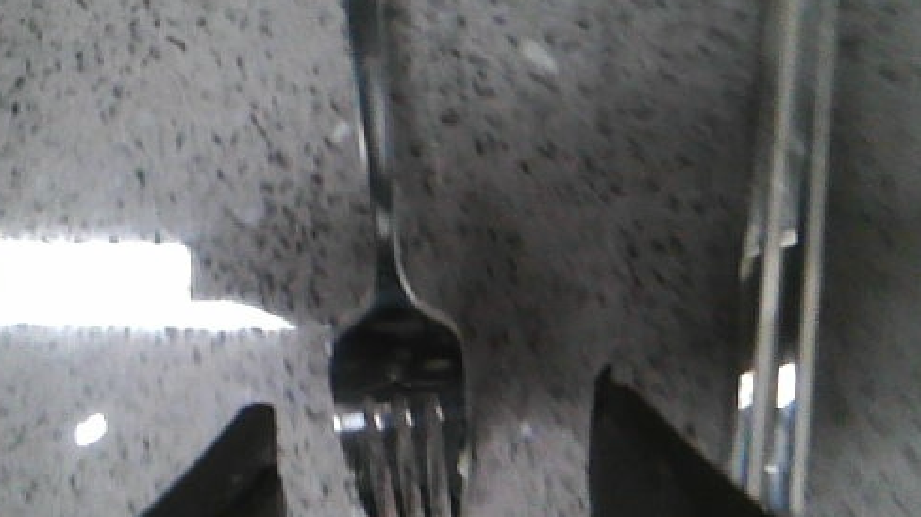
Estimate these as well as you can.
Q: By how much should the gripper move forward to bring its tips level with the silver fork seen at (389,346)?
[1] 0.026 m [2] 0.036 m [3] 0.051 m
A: 3
